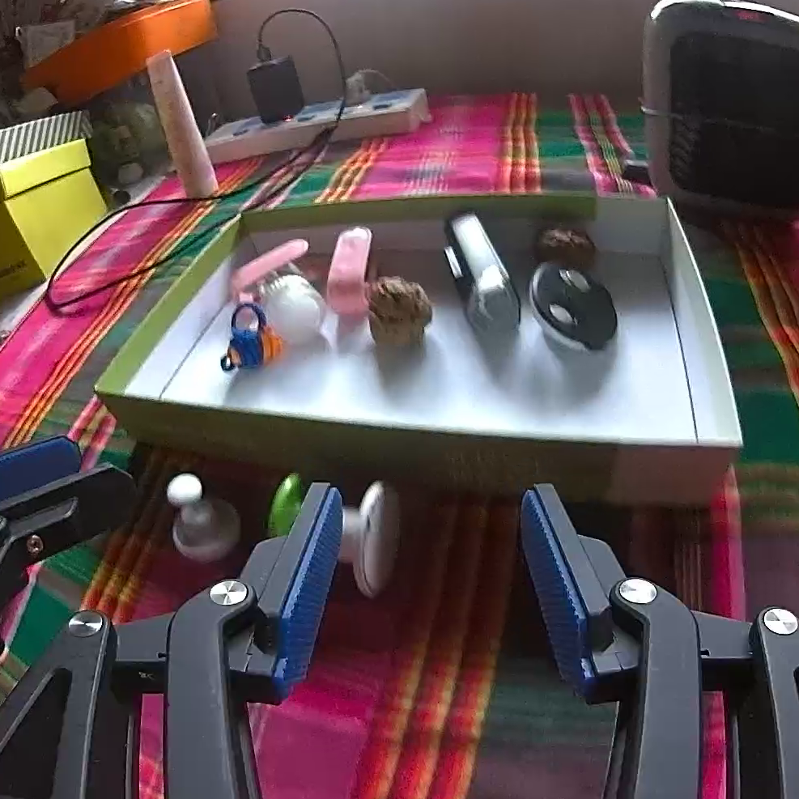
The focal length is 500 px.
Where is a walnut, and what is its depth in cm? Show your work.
Pixel: (397, 301)
Edge pixels: (400, 278), (400, 344)
Span in the image = 344 − 278 = 66 px
Actual span ≈ 2.7 cm
Depth = focal length × actual span ÷ span in the image = 500 × 2.7 ÷ 66 = 20.5 cm
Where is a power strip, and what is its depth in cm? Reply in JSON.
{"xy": [392, 111], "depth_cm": 41.6}
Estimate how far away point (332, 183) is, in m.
0.363
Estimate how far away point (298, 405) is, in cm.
20.5
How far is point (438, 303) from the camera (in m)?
0.234
